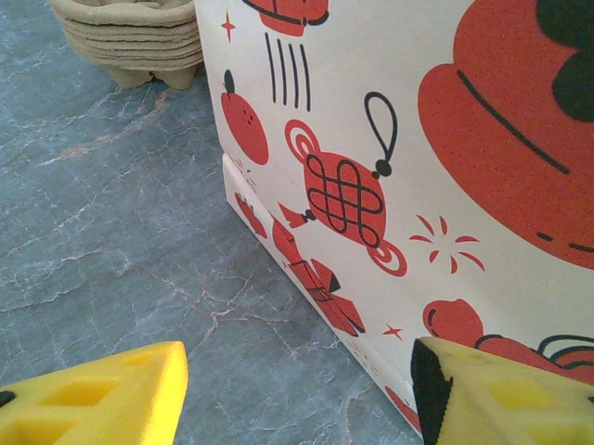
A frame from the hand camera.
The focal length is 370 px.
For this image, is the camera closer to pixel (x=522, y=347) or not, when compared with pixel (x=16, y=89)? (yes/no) Yes.
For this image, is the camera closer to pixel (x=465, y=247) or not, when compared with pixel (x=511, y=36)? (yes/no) No.
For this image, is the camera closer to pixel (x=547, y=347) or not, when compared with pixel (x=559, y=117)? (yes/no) No.
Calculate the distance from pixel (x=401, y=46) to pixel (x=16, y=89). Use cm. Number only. 32.0
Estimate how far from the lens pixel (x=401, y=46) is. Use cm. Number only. 8.6
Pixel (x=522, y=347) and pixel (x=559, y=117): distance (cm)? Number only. 6.6
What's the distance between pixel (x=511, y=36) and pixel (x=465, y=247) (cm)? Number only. 5.4
